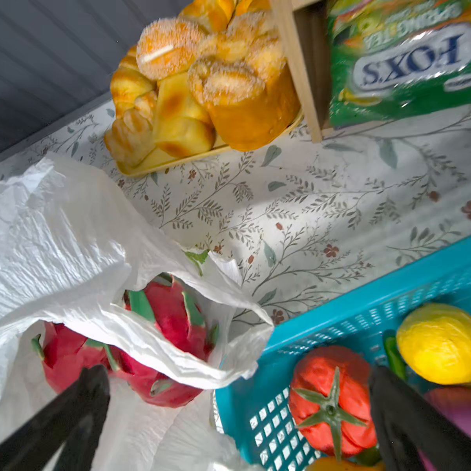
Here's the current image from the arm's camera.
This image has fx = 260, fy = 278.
What is the lateral distance, with direction, from the gripper tips to the white plastic bag seen at <64, 246>, in m? Reply in plain English.
=> Something like 0.117 meters left.
What's the remaining forward stroke to the white plastic bag seen at <64, 246>, in m? Reply in plain English.
=> The white plastic bag seen at <64, 246>: 0.095 meters.
